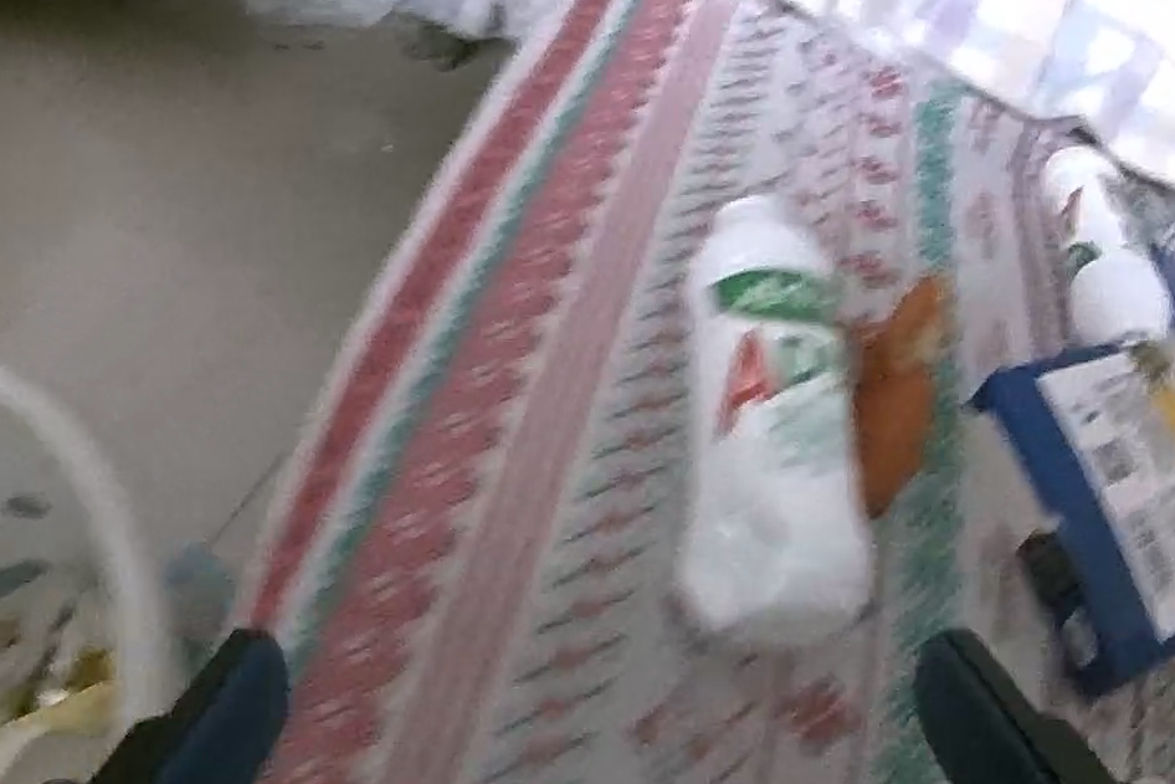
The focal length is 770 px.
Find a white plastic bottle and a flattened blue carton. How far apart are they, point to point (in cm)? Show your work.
White plastic bottle: at (775, 423), depth ≈ 14.6 cm
Flattened blue carton: at (1117, 491), depth ≈ 16.3 cm
Offset across the image ≈ 9.9 cm
Depth offset = 16.3 - 14.6 = 1.7 cm
Straight-line distance = √(offset across the image² + depth offset²) = √(9.9² + 1.7²) = 10.0 cm
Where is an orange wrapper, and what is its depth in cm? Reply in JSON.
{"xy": [899, 379], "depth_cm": 18.3}
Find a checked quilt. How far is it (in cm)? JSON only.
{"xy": [1067, 19], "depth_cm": 22.6}
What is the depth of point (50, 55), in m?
0.701
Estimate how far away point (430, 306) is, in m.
0.191
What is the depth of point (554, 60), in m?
0.257
